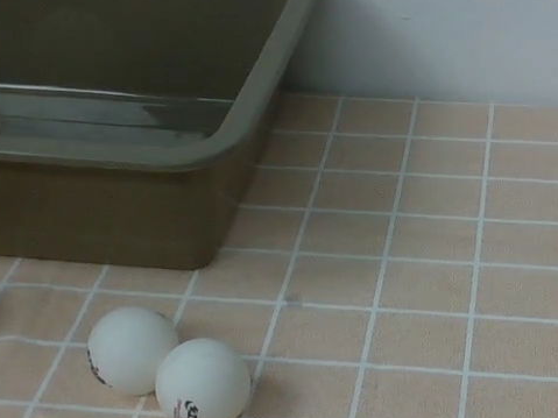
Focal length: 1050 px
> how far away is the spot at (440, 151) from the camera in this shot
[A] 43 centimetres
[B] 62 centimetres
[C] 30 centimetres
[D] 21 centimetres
[B]
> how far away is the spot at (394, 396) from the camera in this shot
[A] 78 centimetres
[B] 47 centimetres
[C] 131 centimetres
[B]
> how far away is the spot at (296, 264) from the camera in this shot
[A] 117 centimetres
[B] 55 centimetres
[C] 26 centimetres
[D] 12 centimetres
[B]
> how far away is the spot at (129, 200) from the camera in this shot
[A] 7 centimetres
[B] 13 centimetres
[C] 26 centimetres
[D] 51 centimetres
[D]
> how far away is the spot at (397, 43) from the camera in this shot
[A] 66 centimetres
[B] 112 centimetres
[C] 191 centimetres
[A]
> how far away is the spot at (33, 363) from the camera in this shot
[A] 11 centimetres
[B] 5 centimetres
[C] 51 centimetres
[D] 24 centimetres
[C]
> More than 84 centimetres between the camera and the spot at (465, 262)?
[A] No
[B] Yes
[A]
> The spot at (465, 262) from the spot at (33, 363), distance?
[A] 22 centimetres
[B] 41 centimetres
[A]
